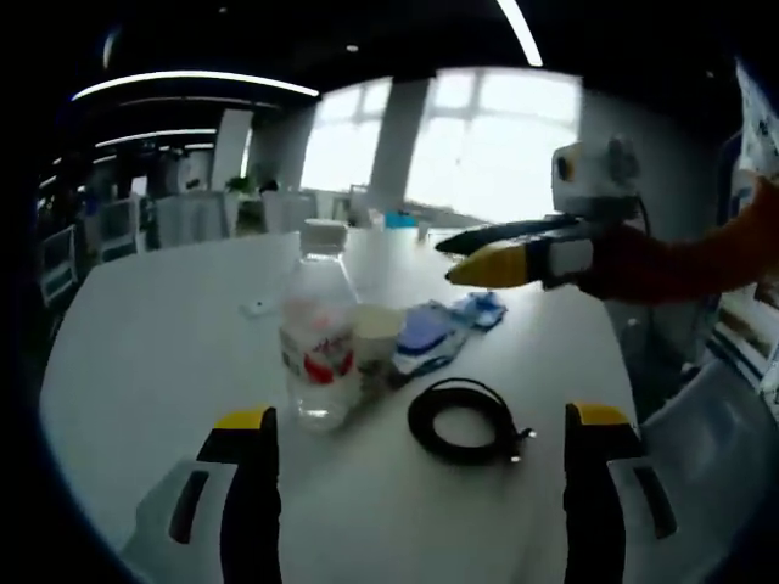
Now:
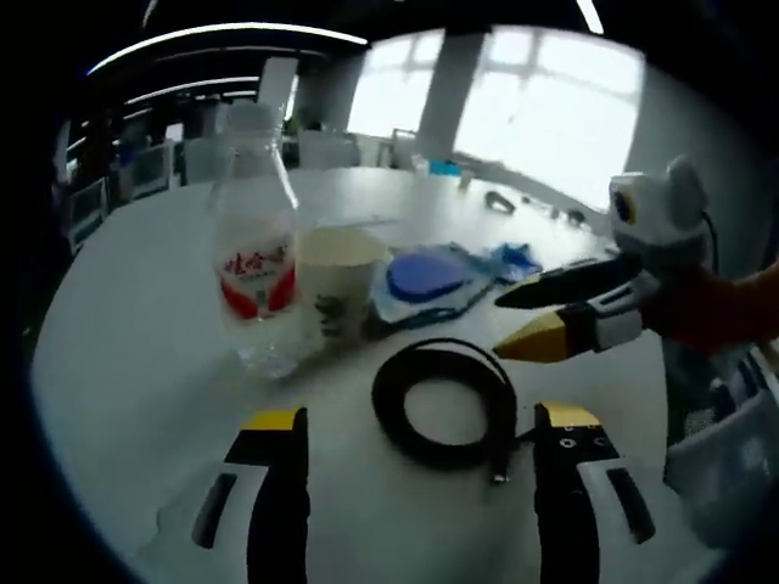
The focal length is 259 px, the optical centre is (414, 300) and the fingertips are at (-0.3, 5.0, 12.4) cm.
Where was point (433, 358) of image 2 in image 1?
[446, 394]
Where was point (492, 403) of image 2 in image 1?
[494, 417]
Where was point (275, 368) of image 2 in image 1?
[333, 418]
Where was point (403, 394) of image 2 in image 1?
[431, 421]
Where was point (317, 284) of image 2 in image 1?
[362, 352]
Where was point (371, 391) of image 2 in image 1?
[408, 424]
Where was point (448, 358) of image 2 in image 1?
[457, 393]
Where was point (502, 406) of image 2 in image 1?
[502, 419]
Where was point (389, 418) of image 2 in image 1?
[428, 438]
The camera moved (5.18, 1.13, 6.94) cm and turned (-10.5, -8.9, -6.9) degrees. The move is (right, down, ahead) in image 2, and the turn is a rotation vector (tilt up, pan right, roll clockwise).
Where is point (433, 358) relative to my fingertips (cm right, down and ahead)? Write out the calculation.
In image 1: (446, 394)
Lens distortion: small
Corrected for the turn = (446, 394) rotated by (10.5, 8.9, 6.9) degrees = (477, 350)
Shift in x = 477 - 433 = 44 px
Pixels from centre = 477 - 414 = 63 px
Depth = (focal length * move right - pixels from centre * move ahead) / shift = (259 * 5.18 - 63 * 6.94) / 44 = (1341.62 - 437.22) / 44 = 904.4 / 44 = 20.6 cm
Right of the camera = (x - centre x) * depth / focal length = (433 - 414) * 20.6 / 259 = 1.5 cm
Down from the camera = (y - centre y) * depth / focal length = (358 - 300) * 20.6 / 259 = 4.6 cm
Offset = (right, down, depth) - fingertips = (1.5, 4.6, 20.6) - (-0.3, 5.0, 12.4) = (1.8, -0.4, 8.2) cm
Between the fingers? no
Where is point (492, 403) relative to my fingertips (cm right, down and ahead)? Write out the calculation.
In image 1: (494, 417)
Lens distortion: too large to triangulate
Estimated depth: about 18.8 cm
Right of the camera: about 6.2 cm
Down from the camera: about 8.2 cm
Offset = (right, down, depth) - fingertips = (6.2, 8.2, 18.8) - (-0.3, 5.0, 12.4) = (6.5, 3.2, 6.4) cm
Between the fingers? no
